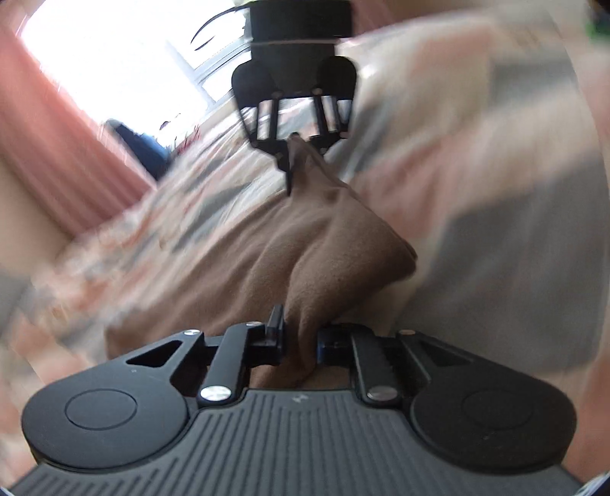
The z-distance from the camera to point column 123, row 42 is 153.2 cm.
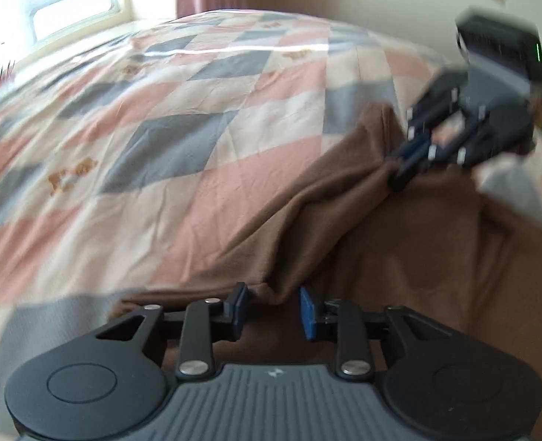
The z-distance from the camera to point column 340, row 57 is 42.6 cm.
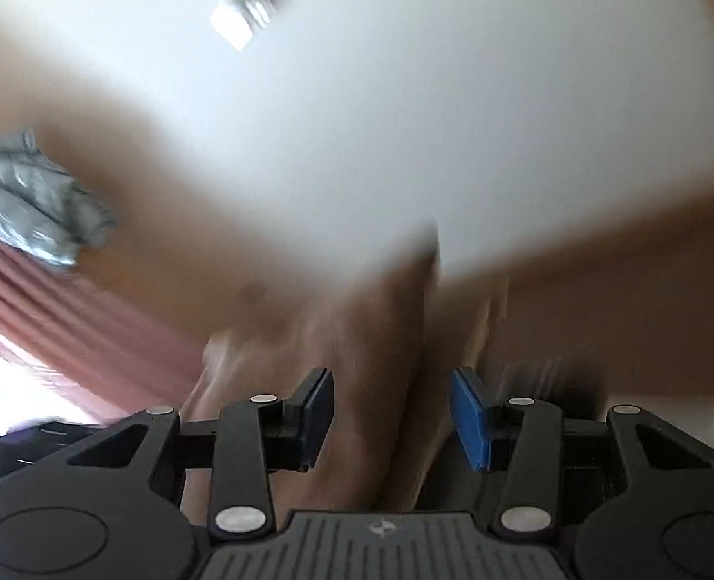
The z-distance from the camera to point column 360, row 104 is 117.4 cm.
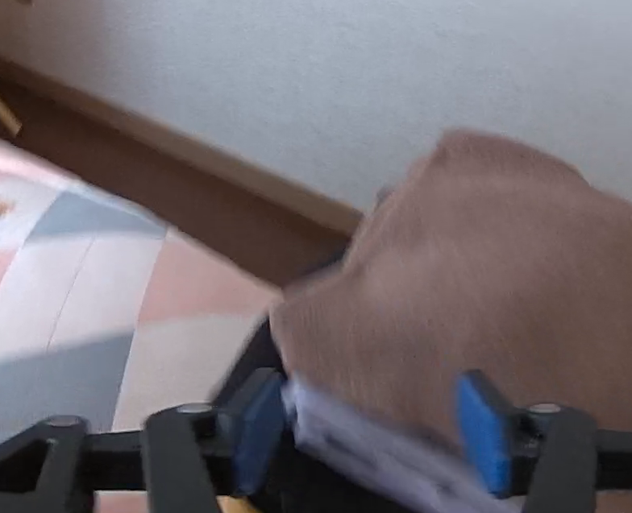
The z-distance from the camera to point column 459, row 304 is 22.3 cm.
